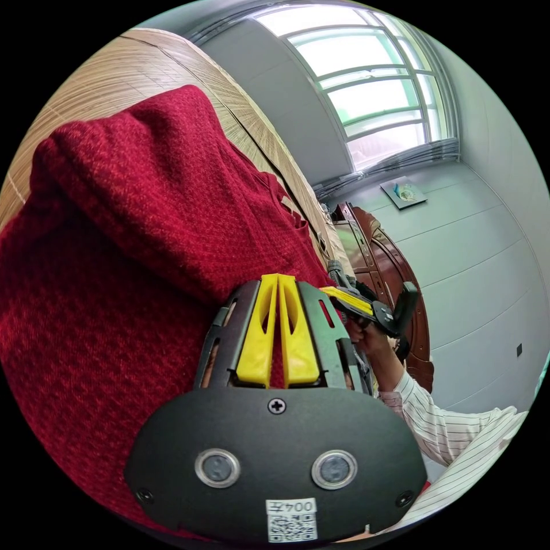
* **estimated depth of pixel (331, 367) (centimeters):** 6.2
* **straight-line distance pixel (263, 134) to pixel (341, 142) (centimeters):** 206.3
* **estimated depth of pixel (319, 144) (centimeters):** 180.0
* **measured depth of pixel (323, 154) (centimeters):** 192.1
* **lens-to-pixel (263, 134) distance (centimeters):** 51.0
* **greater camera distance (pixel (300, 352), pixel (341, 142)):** pixel (341, 142)
